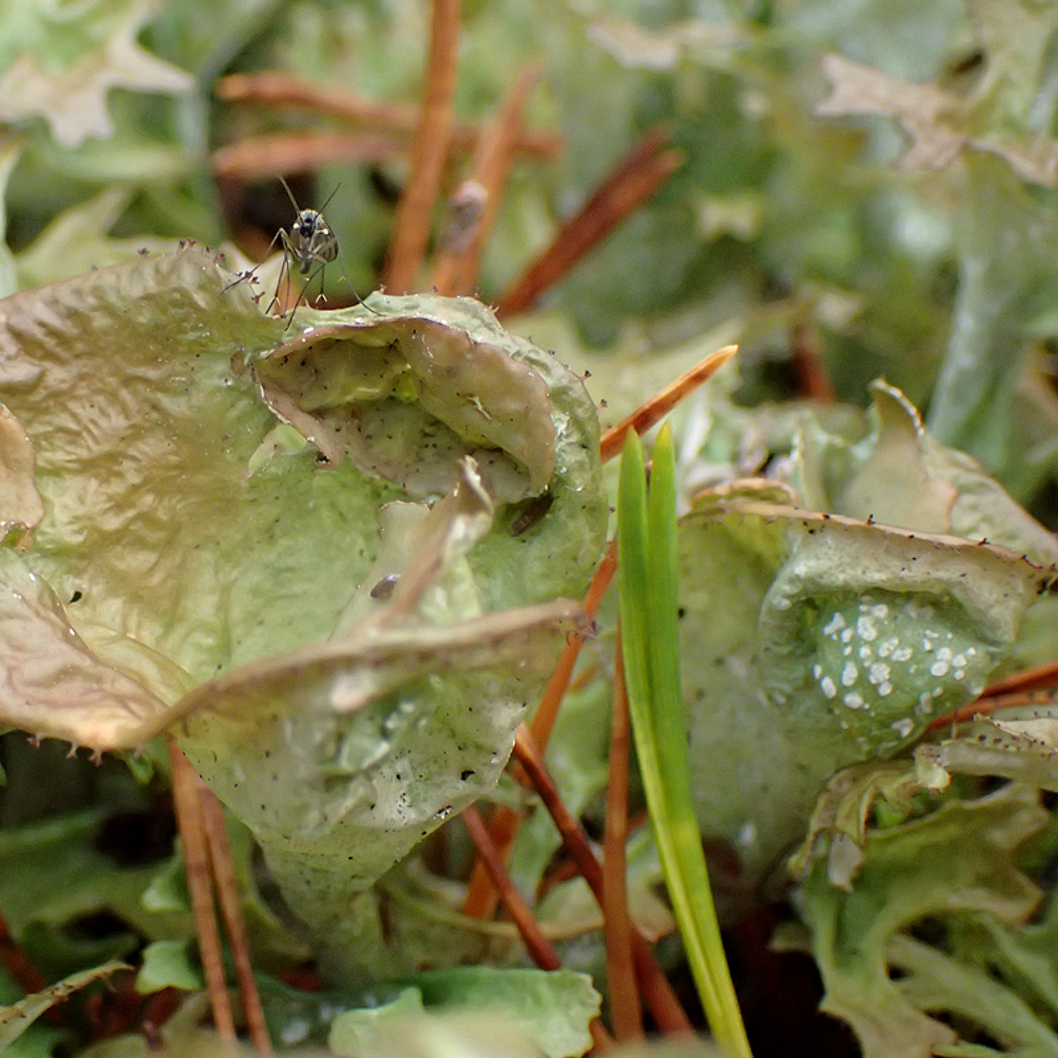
From the viewpoint of this photo, the orange-brown pine needle at x=618, y=862 is 0.070 metres away.
Between the spot at x=39, y=315 and the spot at x=885, y=28, the more distant from the lens is the spot at x=885, y=28.
Relative to the cup-shaped lichen lobe at x=265, y=546, the spot at x=737, y=138 is further back by 0.034 metres.
The distance between the camera and the spot at x=336, y=783 comes out to 0.058 metres.
